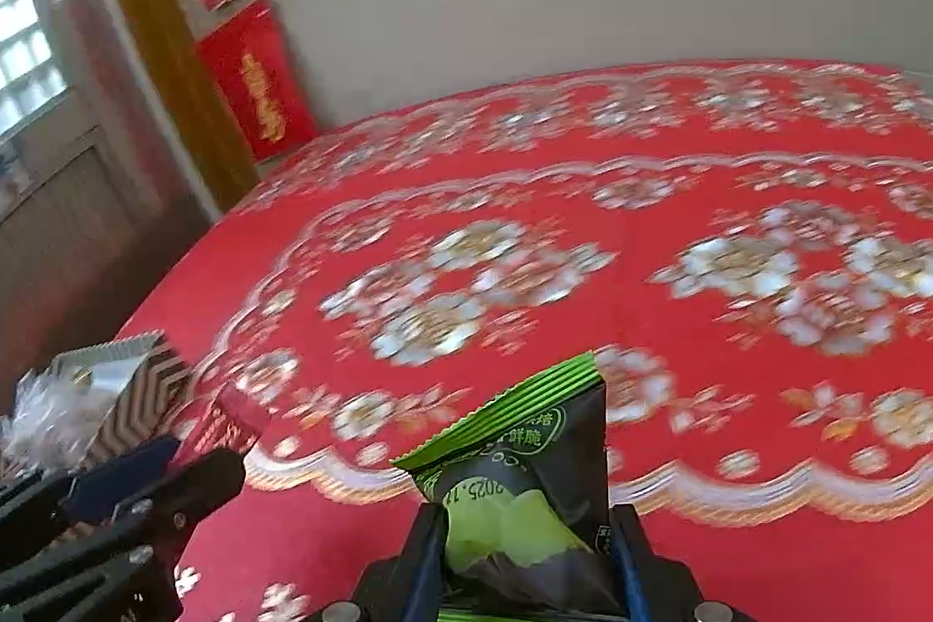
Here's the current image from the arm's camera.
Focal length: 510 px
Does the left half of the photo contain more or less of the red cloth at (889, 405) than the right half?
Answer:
less
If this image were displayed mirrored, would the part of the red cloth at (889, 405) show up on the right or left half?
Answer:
left
